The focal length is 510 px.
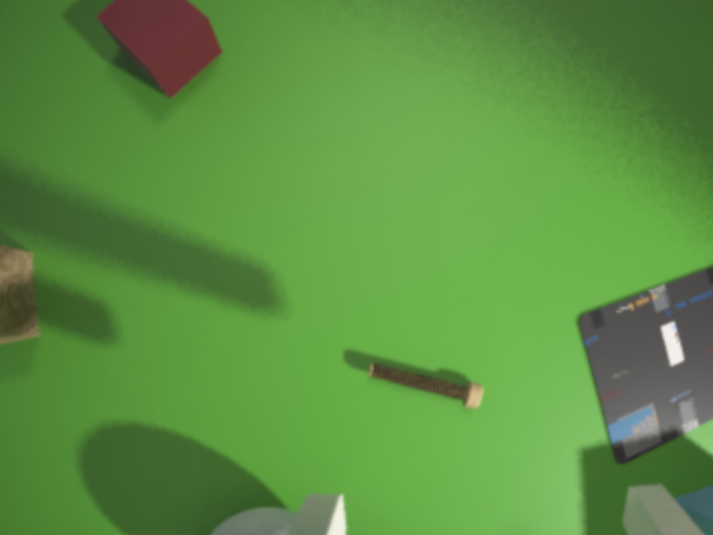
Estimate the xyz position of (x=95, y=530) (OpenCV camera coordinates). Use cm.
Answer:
(-9.1, 8.4, 14.0)

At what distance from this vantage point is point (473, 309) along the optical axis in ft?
0.494

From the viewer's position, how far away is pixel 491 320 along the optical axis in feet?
0.493

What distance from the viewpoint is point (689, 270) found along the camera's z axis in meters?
0.153

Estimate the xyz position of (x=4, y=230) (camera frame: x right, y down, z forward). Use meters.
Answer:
(-0.127, -0.016, 0.153)

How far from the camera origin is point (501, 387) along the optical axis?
14.8cm

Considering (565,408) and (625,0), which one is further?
(625,0)

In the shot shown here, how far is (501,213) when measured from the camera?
6.09 inches

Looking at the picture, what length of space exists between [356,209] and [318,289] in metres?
0.027

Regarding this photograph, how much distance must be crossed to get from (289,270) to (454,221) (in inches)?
2.07

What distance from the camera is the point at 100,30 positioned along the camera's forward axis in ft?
0.535

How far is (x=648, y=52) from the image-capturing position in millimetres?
164

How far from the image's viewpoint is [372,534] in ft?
0.464

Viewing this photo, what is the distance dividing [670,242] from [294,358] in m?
0.134

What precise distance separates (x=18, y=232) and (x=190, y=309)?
0.244 feet

